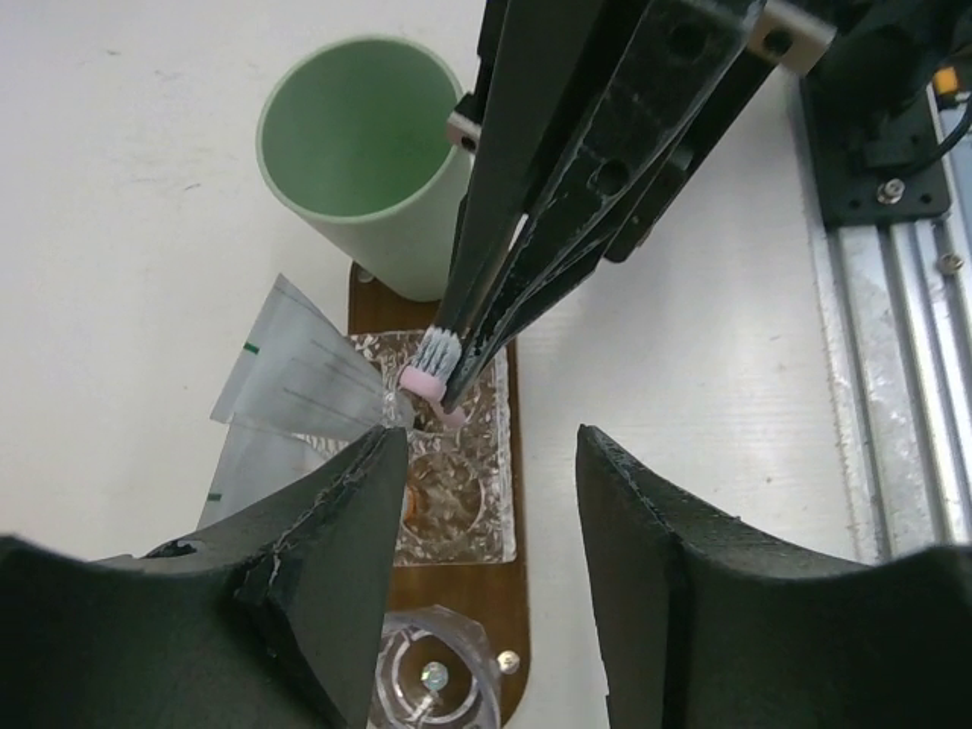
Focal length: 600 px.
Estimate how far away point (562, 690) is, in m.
0.318
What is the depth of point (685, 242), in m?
0.367
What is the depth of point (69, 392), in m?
0.403
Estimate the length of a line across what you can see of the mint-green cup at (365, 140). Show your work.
Physical span ≈ 8.9 cm
Endpoints: (341, 249), (388, 39)
Apparent span = √((388 − 341)² + (249 − 39)²) = 215 px
